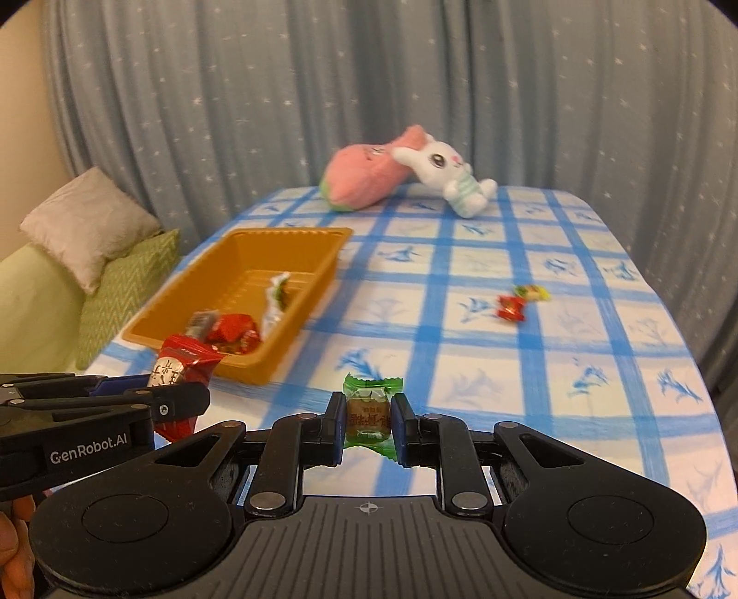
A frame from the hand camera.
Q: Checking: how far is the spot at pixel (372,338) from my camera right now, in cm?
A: Estimated at 38.7 centimetres.
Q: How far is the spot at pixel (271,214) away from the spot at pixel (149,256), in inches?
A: Best guess: 18.3 inches.
